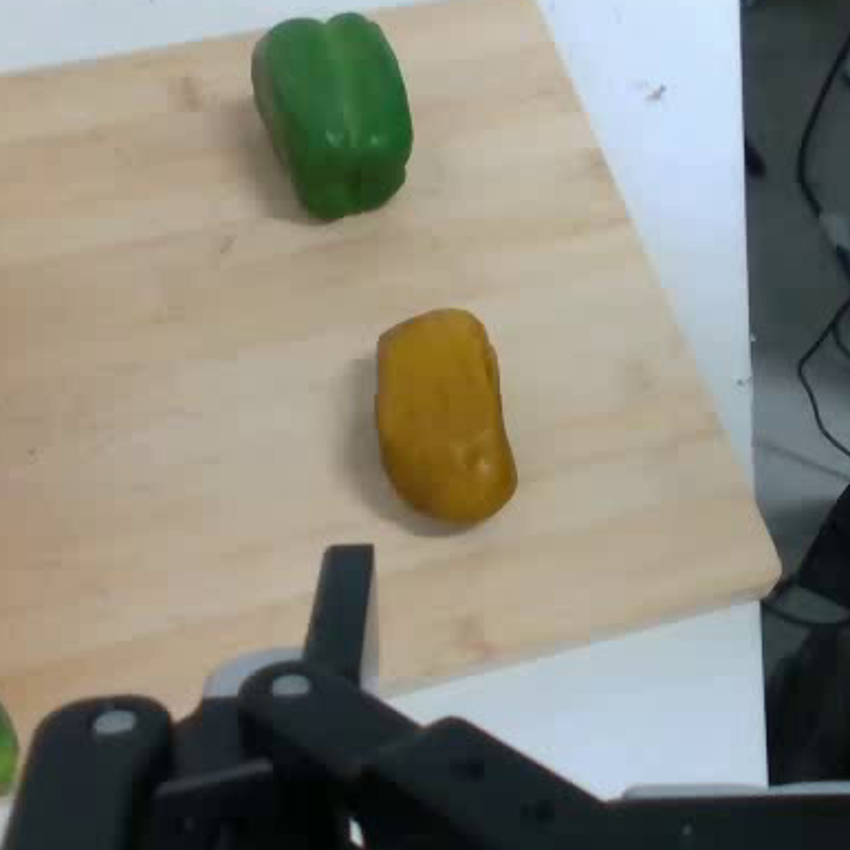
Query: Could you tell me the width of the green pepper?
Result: 6.4 cm
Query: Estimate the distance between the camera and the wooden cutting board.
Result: 59.7 cm
